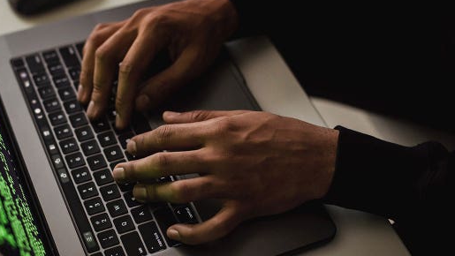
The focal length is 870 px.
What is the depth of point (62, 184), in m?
0.601
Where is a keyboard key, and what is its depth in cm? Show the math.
Position in the image: (165, 222)
Endpoints: (161, 207), (173, 245)
Apparent span = sqrt((173 - 161)^2 + (245 - 207)^2) = 40 px
Actual span: about 2.7 cm
Depth = focal length * actual span / apparent span = 870 * 2.7 / 40 = 58.7 cm
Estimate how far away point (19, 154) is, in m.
0.615
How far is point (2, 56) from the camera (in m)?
0.665
